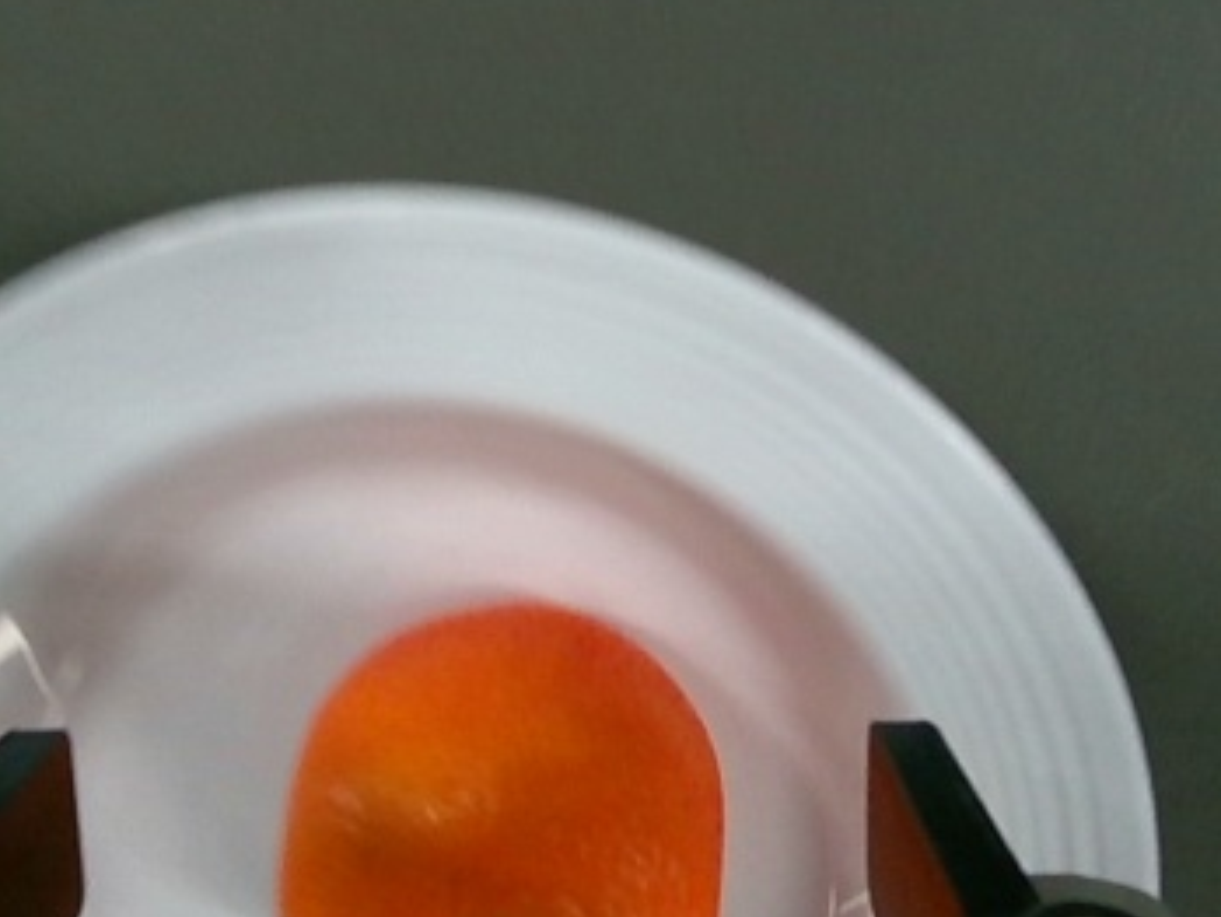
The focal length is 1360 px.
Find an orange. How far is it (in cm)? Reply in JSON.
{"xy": [498, 848], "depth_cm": 16.9}
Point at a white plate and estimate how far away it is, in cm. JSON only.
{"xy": [411, 288], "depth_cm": 19.2}
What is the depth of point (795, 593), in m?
0.206
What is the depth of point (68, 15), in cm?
21.8
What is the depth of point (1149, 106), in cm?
21.0
